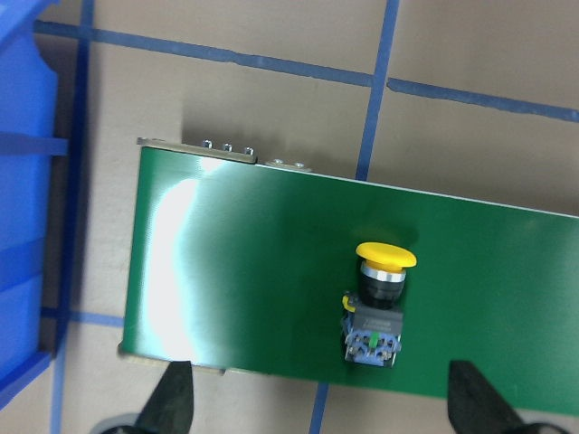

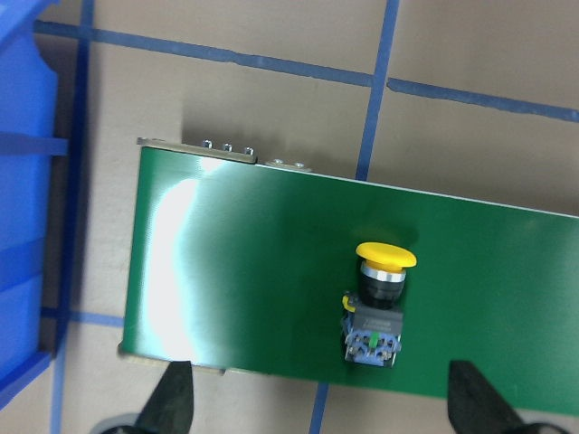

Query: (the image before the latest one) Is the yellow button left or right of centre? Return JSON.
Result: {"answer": "right"}
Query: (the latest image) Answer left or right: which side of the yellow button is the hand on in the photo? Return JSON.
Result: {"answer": "left"}
